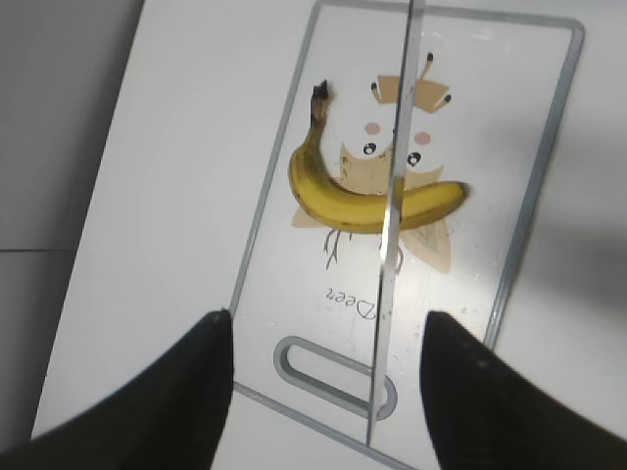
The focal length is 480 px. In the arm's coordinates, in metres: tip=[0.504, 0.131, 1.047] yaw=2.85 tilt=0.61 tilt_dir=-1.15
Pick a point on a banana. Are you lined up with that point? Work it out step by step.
Banana: pixel (340, 210)
Spot straight below the gripper: (468, 294)
Gap right in the picture ~ -0.091 m
Gap up in the picture ~ 0.064 m
Picture right, in the arm's axes = (cos(yaw), sin(yaw)) = (cos(2.85), sin(2.85)) = (-0.958, 0.287)
Picture up, in the arm's axes = (-sin(yaw), cos(yaw)) = (-0.287, -0.958)
Move = gap right * picture right + gap up * picture up = -0.091 * (-0.958, 0.287) + 0.064 * (-0.287, -0.958) = (0.069, -0.087) m
Target = tip + move = (0.504, 0.131) + (0.069, -0.087) = (0.573, 0.044) m
Distance to move = sqrt(0.069**2 + (-0.087)**2) = 0.111 m
Lined up (within 0.02 m)? 0.111 >= 0.02, so no
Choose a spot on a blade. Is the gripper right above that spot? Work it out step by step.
Blade: pixel (388, 264)
Spot straight below the gripper: (468, 294)
Gap right in the picture ~ -0.062 m
Gap up in the picture ~ 0.021 m
Picture right, in the arm's axes = (cos(yaw), sin(yaw)) = (cos(2.85), sin(2.85)) = (-0.958, 0.287)
Picture up, in the arm's axes = (-sin(yaw), cos(yaw)) = (-0.287, -0.958)
Move = gap right * picture right + gap up * picture up = -0.062 * (-0.958, 0.287) + 0.021 * (-0.287, -0.958) = (0.053, -0.038) m
Target = tip + move = (0.504, 0.131) + (0.053, -0.038) = (0.557, 0.093) m
Distance to move = sqrt(0.053**2 + (-0.038)**2) = 0.065 m
Lined up (within 0.02 m)? 0.065 >= 0.02, so no
